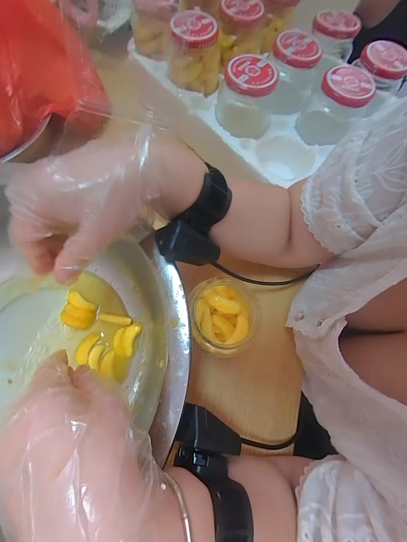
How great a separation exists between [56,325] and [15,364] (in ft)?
0.225

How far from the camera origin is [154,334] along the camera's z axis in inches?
11.25

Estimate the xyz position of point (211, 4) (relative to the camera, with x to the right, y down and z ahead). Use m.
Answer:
(0.014, -0.474, 0.391)

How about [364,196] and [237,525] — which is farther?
[364,196]

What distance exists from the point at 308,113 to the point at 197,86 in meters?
0.190

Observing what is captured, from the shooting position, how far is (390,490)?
0.152 metres

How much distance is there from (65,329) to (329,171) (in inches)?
14.42

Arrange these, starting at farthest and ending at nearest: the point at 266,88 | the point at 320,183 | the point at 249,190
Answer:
the point at 266,88 → the point at 249,190 → the point at 320,183

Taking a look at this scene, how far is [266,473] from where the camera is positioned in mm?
209

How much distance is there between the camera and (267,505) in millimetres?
179

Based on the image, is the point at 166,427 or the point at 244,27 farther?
the point at 244,27

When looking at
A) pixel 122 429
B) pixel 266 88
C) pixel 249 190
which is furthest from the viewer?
pixel 266 88

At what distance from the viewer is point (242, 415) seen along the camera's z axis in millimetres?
289

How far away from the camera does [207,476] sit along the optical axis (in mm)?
169

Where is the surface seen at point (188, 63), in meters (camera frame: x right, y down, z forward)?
(-0.021, -0.302, 0.320)

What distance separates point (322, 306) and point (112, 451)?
0.794 ft

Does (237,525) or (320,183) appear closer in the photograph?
(237,525)

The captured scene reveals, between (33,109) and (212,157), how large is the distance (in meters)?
0.279

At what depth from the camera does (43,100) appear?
324mm

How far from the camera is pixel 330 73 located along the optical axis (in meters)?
0.297

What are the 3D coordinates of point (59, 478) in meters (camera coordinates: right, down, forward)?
(-0.074, 0.106, 0.112)

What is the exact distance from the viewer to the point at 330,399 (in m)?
0.251

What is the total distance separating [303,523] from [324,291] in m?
0.210
